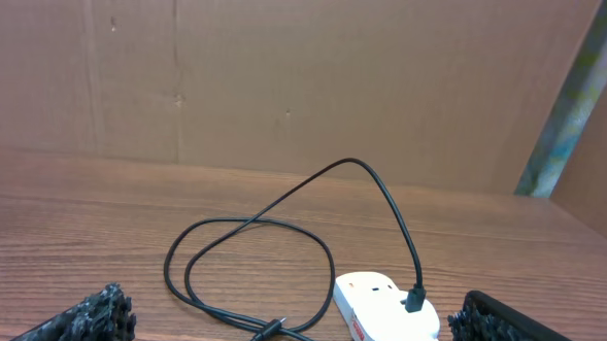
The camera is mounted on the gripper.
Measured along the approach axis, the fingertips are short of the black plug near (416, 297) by 0.134 metres.
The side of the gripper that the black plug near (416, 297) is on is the right.
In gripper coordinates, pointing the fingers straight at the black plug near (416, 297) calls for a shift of 0.092 metres right and 0.122 metres down.
